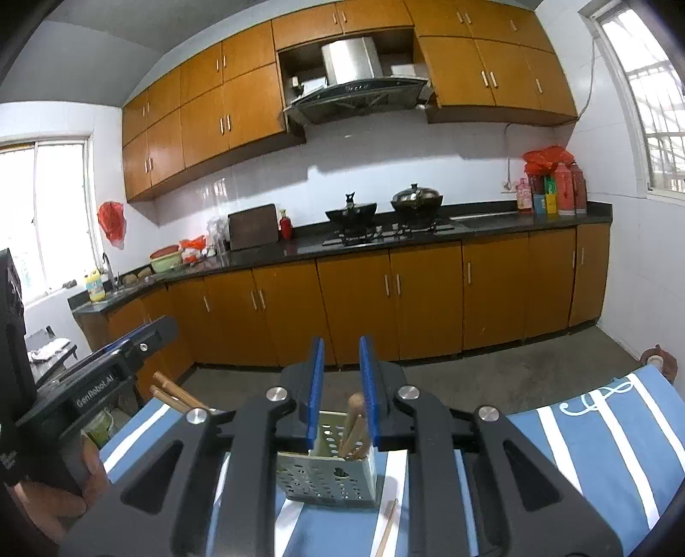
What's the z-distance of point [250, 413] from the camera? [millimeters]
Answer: 70
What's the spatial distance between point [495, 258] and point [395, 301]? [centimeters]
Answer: 59.4
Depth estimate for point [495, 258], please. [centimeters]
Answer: 121.5
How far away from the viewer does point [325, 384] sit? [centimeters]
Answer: 146.3
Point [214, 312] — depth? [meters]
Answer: 1.567
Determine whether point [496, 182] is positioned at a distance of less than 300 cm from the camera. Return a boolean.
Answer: true
